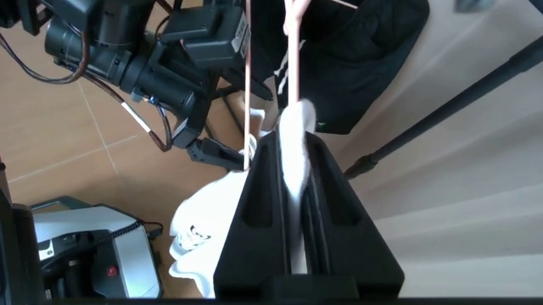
(1) Is it point (x=413, y=159) or point (x=406, y=30) that's closer to the camera?
Solution: Point (x=406, y=30)
(2) is point (x=81, y=144) behind point (x=321, y=40) depth-wise
Solution: Yes
(3) Point (x=436, y=13) — depth, in inches?
Solution: Around 22.9 inches
(4) Would point (x=332, y=116) be more than 77 inches from the camera in this shot?
Solution: No
(5) Let me know the depth of point (x=121, y=130). (in inches)
Solution: Around 48.3 inches
